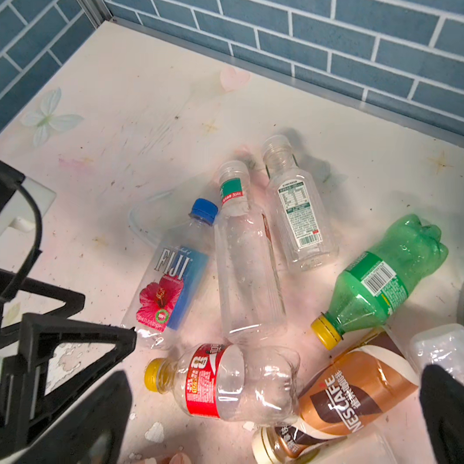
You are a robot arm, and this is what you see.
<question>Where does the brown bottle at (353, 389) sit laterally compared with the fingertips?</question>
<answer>73 mm right</answer>
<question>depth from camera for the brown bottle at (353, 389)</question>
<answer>257 mm</answer>
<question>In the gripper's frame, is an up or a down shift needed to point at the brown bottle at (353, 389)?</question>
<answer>down</answer>
